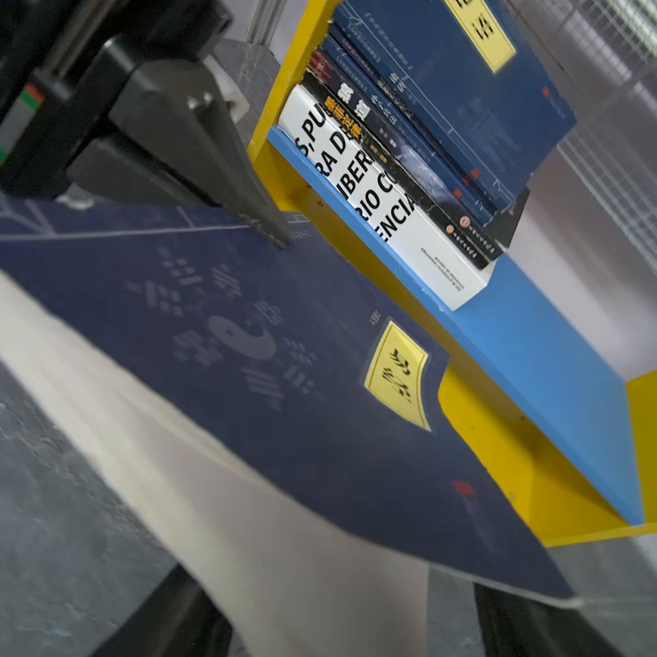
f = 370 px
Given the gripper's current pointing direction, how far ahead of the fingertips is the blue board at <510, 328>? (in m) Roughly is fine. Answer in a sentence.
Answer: Along the gripper's pointing direction, the blue board at <510, 328> lies ahead of the fingertips by 0.28m.
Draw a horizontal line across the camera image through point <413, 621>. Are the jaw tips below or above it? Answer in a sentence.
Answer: In the camera image, the jaw tips are above point <413, 621>.
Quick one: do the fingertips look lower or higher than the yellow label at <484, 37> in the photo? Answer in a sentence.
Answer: The fingertips are lower in the photo.
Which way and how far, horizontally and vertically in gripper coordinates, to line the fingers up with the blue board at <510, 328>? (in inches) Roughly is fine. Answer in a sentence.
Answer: The in-plane displacement from the gripper axis to the blue board at <510, 328> amounts to 7in to the right and 4in down.
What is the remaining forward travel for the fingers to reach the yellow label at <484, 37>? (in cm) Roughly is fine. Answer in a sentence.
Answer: Looking down the gripper's axis, the fingertips are behind the yellow label at <484, 37> by 31cm.
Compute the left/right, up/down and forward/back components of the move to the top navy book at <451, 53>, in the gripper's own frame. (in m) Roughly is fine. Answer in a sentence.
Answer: Measured from the fingertips in the gripper's own frame, the top navy book at <451, 53> lies 0.08m to the right, 0.13m up and 0.29m forward.
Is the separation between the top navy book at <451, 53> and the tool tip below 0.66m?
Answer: yes
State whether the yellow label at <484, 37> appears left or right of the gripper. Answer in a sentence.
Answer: In the photo, the yellow label at <484, 37> is found to the right of the gripper.
